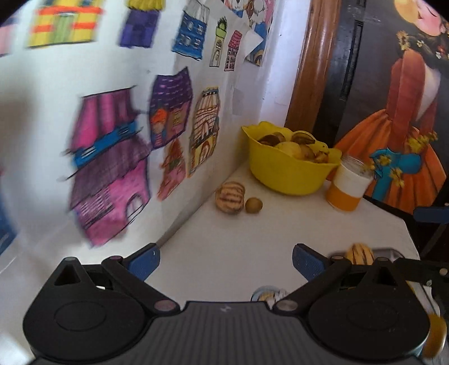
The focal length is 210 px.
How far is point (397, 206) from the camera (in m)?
0.664
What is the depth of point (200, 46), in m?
0.160
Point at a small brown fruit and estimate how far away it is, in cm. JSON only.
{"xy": [253, 205], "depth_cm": 33.2}
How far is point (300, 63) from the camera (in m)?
0.407
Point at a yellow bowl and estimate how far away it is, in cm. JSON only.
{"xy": [284, 174], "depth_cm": 35.8}
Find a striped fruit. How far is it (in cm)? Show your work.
Location: (229, 195)
Endpoints: (230, 181), (230, 214)
Apparent size = 214 - 181 = 33 px
Actual size: about 4.9 cm
Distance = focal length * actual size / apparent size = 210 * 4.9 / 33 = 31.2 cm
